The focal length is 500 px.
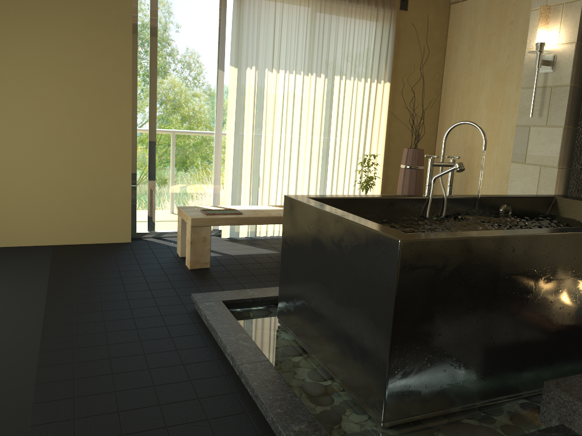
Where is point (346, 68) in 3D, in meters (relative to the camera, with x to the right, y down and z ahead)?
(0.55, -1.41, 5.03)

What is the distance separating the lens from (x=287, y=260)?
269 cm

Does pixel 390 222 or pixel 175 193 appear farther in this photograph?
pixel 175 193

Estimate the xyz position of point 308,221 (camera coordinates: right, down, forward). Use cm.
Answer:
(9, 5, 244)

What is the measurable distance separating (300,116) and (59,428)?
3677mm

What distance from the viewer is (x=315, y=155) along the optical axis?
5.08m

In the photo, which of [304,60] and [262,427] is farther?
[304,60]

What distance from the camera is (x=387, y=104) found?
5.29 meters

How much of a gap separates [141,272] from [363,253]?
7.24 feet

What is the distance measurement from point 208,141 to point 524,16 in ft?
10.2

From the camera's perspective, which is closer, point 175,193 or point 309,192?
point 175,193

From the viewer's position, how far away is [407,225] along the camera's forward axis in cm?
267

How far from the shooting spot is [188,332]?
2.69 metres

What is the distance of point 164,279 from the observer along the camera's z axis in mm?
3561

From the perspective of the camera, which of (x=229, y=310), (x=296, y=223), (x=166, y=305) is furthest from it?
(x=166, y=305)

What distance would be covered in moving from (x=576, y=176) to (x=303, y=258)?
2.47 m

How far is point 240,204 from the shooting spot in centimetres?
483

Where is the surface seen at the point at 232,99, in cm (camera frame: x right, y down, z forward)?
(-54, -102, 463)

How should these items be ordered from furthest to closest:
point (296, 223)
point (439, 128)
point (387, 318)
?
point (439, 128), point (296, 223), point (387, 318)

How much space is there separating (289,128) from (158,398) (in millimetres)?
3297

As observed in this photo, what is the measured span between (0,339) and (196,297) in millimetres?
1020

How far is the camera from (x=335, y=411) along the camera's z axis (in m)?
2.00

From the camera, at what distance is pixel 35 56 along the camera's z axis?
13.1 feet
